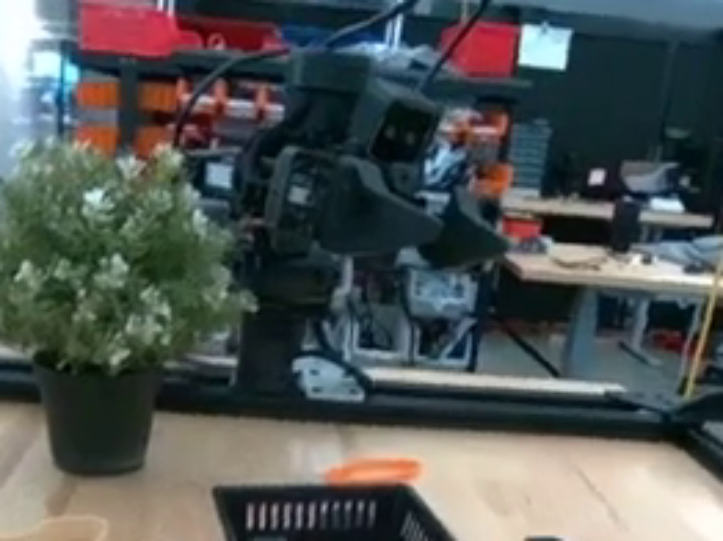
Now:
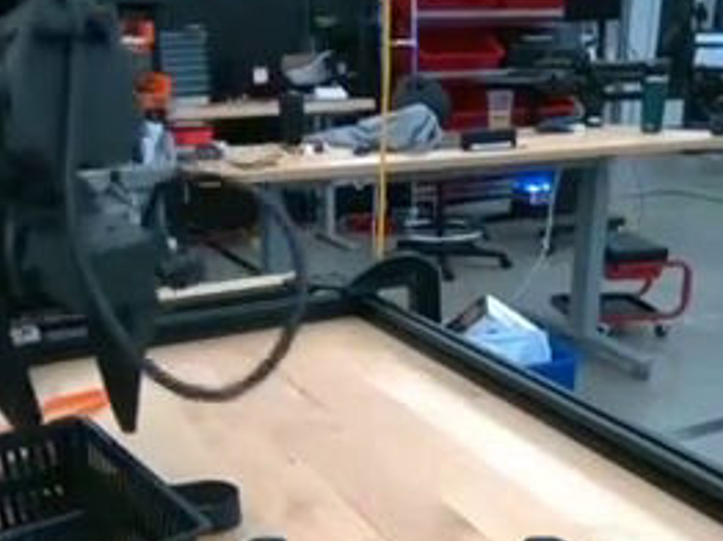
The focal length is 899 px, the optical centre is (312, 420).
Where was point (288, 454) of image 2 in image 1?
out of view
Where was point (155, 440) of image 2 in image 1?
[466, 524]
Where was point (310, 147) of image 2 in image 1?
[637, 257]
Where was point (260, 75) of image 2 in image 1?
[597, 177]
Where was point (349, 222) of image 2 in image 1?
[656, 337]
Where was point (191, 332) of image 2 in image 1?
[505, 424]
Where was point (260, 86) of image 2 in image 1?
[594, 188]
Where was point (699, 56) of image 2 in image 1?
out of view
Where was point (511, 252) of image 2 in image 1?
out of view
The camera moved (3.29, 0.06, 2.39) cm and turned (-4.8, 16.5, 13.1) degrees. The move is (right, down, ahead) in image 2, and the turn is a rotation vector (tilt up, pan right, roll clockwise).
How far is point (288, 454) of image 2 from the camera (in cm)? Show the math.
Same point in image 1: out of view, so can't triangulate
Depth by eye ≈ 55.7 cm
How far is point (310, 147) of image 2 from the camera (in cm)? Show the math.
Same point in image 1: (637, 257)
Lens distortion: small
Without the rotation = (637, 257) rotated by (4.8, -16.5, -13.1) degrees = (319, 150)
Parallax in x = 319 - 310 = 9 px, too small to triangulate
Depth by eye ≈ 271.7 cm
